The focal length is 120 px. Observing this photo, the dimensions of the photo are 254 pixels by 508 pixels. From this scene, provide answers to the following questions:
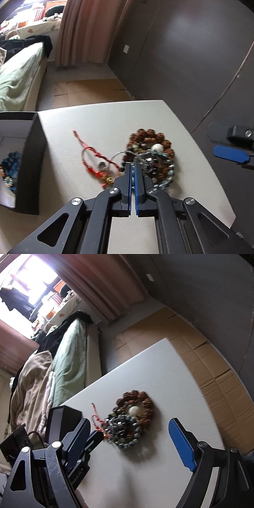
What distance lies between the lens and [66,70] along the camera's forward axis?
1201 millimetres

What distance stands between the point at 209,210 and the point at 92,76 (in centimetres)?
140.1

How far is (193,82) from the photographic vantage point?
1.783 feet

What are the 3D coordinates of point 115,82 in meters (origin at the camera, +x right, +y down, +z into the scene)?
(-0.127, -0.479, 1.231)

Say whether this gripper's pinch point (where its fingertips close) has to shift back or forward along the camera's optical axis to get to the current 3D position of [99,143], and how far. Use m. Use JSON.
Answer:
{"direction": "forward", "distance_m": 0.057}

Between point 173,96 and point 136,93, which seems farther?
point 136,93

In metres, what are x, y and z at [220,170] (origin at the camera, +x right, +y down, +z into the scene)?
(0.478, 0.213, 0.446)

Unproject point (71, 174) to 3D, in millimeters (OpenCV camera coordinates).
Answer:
(-75, 62, 139)

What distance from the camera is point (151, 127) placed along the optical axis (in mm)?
237

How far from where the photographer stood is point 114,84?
1.19 meters

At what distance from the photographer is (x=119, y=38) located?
3.747 feet

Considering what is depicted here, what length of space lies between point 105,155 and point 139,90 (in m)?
0.90

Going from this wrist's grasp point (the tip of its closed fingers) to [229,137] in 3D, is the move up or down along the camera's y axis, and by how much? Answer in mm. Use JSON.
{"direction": "up", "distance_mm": 37}

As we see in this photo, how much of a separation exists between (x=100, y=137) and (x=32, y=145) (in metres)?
0.11

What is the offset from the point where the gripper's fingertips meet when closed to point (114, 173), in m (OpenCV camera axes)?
(-0.022, 0.020, 0.031)

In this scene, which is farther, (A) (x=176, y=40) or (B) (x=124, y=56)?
(B) (x=124, y=56)

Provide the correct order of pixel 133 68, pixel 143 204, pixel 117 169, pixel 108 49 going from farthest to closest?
pixel 108 49 → pixel 133 68 → pixel 117 169 → pixel 143 204

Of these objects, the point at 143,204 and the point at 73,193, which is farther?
the point at 73,193

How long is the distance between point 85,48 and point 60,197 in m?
1.51

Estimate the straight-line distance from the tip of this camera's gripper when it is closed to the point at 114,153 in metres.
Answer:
0.06

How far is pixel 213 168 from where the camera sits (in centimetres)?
48.9

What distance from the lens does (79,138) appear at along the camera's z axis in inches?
7.08

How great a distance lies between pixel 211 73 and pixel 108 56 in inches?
53.38

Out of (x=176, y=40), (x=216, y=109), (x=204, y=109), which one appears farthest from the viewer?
(x=176, y=40)

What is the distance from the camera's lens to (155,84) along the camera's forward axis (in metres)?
0.81

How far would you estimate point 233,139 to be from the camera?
0.221 feet

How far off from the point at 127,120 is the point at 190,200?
0.19 metres
